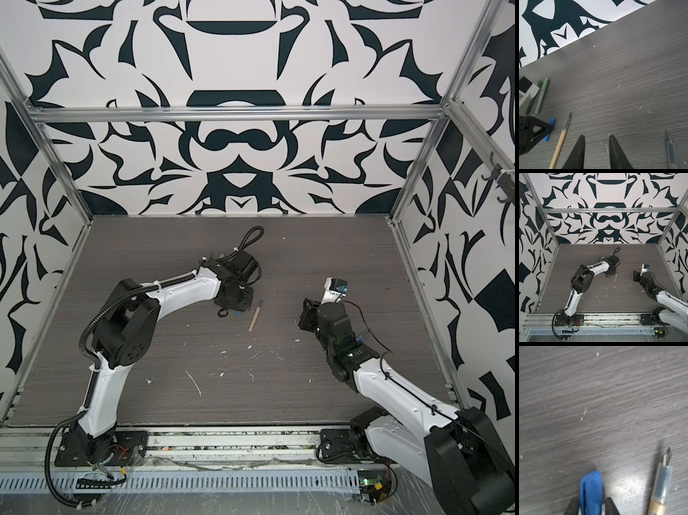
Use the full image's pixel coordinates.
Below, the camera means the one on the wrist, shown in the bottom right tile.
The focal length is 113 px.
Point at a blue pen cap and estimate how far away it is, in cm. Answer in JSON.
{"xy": [592, 492], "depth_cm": 8.8}
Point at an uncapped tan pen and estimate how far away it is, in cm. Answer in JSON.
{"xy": [659, 501], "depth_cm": 9.6}
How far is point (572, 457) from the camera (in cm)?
9.3
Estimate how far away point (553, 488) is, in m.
0.096
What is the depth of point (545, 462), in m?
0.092
